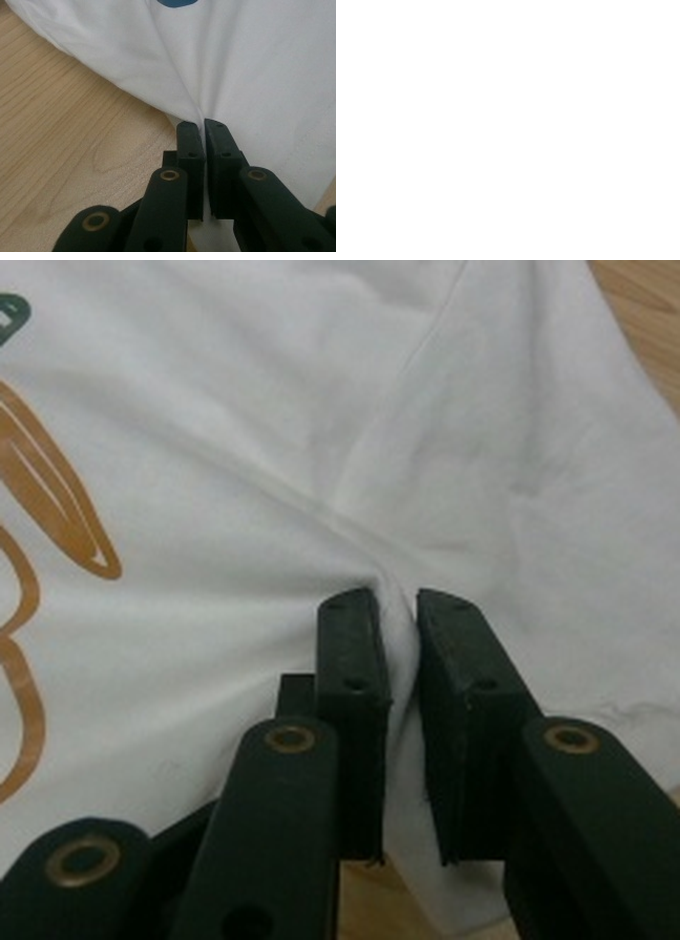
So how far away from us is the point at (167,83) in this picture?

0.110 meters.

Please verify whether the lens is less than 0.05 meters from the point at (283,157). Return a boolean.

False

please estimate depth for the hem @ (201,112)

The camera is 0.104 meters from the hem @ (201,112).

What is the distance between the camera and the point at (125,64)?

About 0.116 meters.

